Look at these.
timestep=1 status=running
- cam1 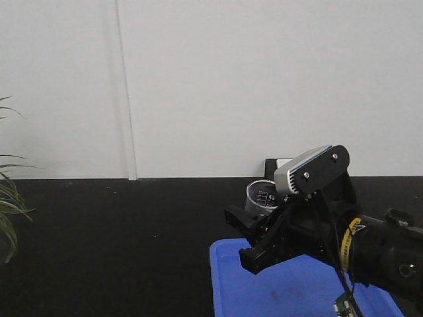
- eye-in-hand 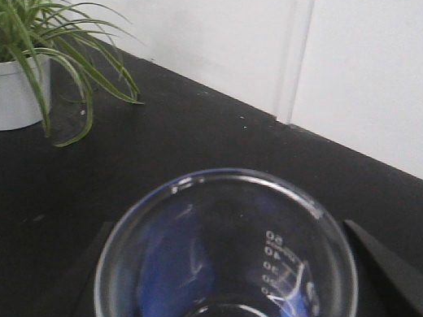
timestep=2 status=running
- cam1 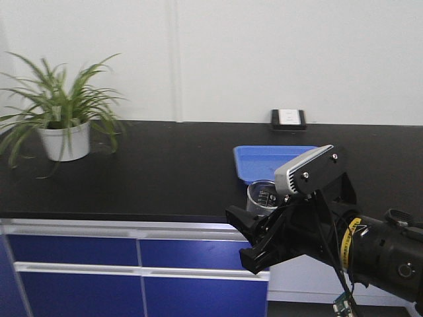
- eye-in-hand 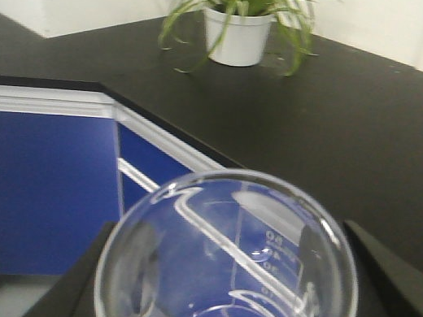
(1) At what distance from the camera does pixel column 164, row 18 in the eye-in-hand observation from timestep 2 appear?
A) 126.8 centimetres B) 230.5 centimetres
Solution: A) 126.8 centimetres
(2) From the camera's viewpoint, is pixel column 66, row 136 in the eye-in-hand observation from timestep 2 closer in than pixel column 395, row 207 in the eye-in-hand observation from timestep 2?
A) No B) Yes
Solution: A) No
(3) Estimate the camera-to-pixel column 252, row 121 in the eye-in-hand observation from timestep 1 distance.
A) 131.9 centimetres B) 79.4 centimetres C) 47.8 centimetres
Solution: B) 79.4 centimetres
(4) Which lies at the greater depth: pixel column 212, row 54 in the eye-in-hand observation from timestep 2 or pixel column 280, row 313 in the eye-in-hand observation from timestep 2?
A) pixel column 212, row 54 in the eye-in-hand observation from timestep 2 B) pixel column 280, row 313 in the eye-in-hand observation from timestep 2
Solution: A) pixel column 212, row 54 in the eye-in-hand observation from timestep 2
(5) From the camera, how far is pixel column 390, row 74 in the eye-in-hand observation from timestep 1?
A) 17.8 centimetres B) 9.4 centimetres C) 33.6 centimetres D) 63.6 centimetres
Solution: D) 63.6 centimetres
